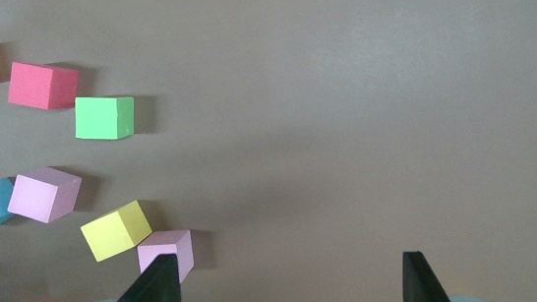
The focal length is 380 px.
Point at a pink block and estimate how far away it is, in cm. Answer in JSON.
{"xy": [44, 195], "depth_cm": 55.9}
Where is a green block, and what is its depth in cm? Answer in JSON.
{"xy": [103, 118], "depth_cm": 54.9}
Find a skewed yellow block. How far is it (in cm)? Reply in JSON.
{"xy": [121, 229], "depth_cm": 56.0}
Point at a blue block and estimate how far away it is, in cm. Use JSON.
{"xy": [5, 183], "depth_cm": 60.9}
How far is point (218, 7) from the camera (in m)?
0.59
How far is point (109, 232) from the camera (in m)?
0.56
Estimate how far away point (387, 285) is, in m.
0.62
